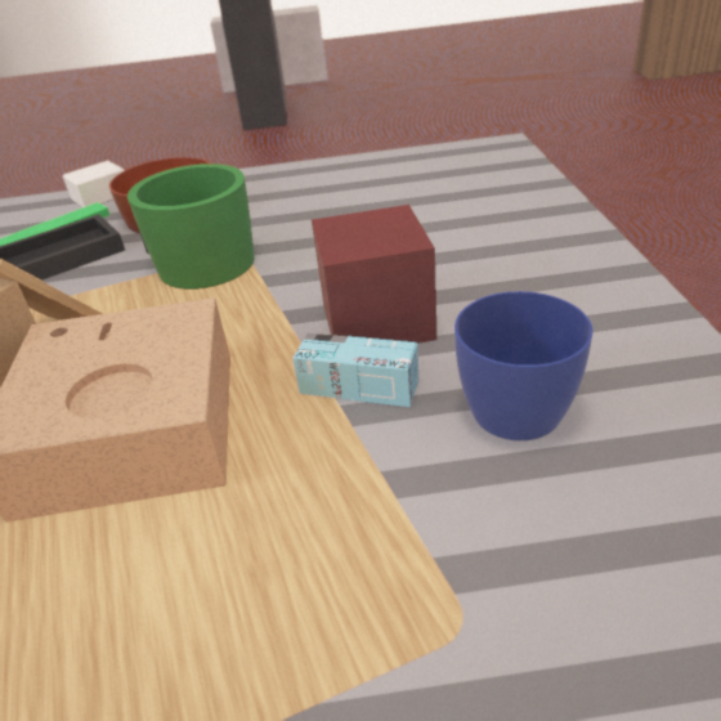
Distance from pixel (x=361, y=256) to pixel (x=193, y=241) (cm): 11.8
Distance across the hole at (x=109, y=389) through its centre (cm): 3.3
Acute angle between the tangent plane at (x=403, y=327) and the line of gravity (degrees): 0
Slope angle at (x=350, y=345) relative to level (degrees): 0
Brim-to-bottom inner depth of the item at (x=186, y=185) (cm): 4.7
